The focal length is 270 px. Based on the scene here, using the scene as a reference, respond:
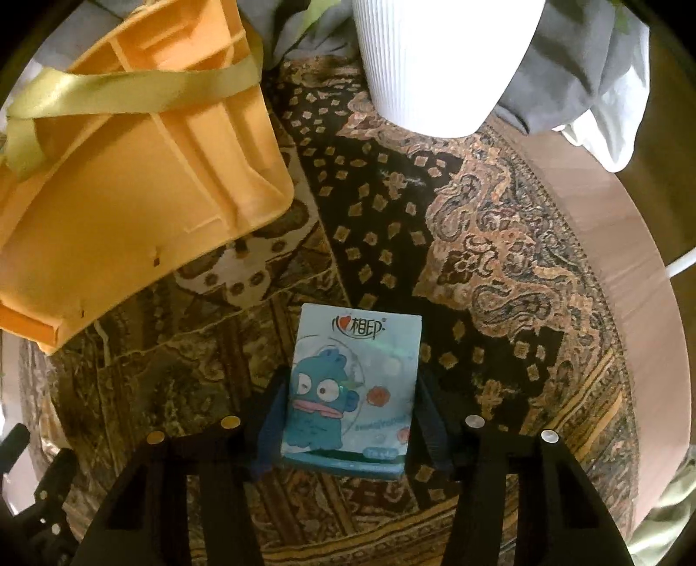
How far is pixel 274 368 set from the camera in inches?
5.17

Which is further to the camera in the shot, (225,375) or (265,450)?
(225,375)

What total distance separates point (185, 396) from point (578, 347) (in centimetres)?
24.7

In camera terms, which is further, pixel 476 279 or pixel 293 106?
pixel 293 106

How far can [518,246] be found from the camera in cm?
14.9

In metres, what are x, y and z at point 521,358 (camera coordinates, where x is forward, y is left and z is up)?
(0.128, -0.096, -0.034)

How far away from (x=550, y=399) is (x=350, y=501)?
12.7 cm

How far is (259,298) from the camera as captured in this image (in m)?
0.14

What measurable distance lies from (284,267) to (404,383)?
9.2 cm

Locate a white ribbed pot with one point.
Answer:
(440, 60)

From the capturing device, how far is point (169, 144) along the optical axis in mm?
75

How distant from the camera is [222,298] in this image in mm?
145

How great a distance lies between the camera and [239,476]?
54 mm

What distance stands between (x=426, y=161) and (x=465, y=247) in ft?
0.24

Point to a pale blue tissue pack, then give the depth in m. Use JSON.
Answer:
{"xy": [353, 388], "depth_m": 0.100}

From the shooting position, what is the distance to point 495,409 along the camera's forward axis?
0.393 ft

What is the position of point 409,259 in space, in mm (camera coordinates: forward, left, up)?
(148, -33, 22)

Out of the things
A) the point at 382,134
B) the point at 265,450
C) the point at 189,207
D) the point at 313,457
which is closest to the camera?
the point at 265,450

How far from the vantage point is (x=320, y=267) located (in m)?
0.15
